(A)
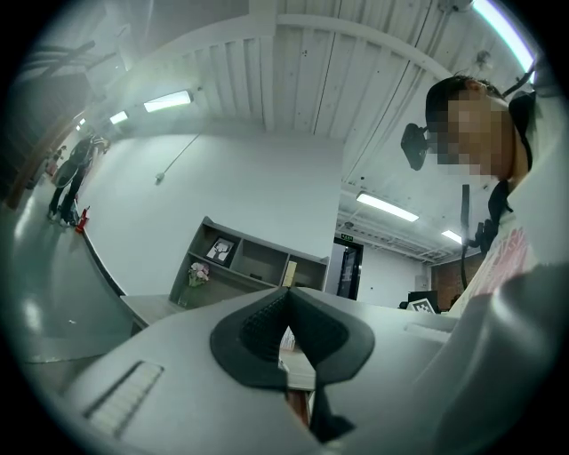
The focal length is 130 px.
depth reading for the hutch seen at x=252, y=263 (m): 0.9
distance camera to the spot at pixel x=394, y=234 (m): 2.8
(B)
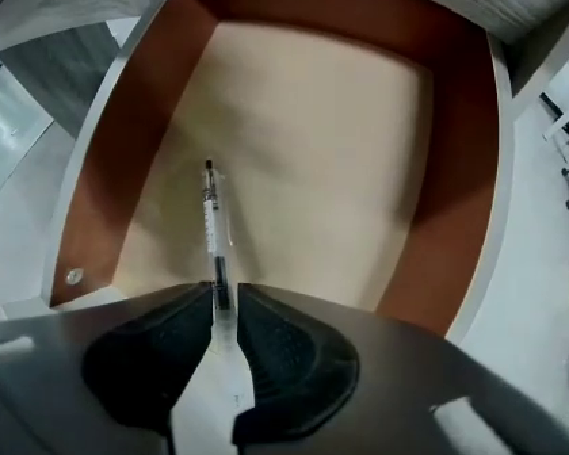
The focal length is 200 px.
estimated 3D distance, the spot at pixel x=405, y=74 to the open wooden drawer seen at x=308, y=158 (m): 0.1
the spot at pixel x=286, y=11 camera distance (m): 0.1
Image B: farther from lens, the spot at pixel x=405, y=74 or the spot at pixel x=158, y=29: spot at pixel x=405, y=74
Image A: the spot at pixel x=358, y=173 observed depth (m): 1.9
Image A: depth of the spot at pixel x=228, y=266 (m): 0.8
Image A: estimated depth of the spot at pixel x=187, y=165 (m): 1.3
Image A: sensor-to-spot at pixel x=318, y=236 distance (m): 1.0
